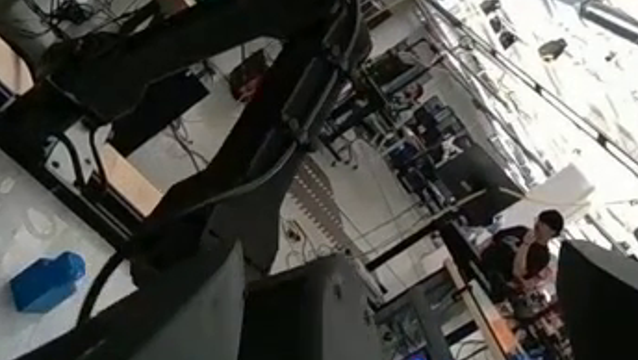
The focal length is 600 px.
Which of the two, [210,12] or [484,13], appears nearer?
[210,12]

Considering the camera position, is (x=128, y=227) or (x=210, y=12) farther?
(x=128, y=227)

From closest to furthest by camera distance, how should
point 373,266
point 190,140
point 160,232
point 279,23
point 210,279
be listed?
1. point 210,279
2. point 160,232
3. point 279,23
4. point 190,140
5. point 373,266

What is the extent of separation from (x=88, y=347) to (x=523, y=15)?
19.127 feet

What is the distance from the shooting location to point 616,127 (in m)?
5.033

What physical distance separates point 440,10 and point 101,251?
17.172 feet

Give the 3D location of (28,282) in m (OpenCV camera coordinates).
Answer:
(-0.245, 0.087, 0.514)

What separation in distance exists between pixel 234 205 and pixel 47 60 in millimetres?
382

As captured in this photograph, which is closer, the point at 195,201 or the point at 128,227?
the point at 195,201

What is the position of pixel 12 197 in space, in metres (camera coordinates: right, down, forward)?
(-0.297, 0.017, 0.589)

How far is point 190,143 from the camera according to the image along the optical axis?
11.656ft

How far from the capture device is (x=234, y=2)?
0.510 metres

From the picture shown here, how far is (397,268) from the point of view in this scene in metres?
4.847

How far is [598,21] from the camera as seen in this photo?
4.537 meters

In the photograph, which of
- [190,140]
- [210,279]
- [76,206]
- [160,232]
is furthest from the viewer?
[190,140]

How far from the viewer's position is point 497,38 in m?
5.433

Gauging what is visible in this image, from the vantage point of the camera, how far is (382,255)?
4875 millimetres

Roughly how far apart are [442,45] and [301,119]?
5.317m

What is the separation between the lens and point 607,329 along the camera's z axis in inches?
3.37

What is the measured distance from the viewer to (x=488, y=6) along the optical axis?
17.812 ft

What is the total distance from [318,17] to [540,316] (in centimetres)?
353.4

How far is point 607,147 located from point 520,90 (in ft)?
3.041

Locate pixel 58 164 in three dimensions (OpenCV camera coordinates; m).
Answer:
(-0.280, -0.017, 0.653)
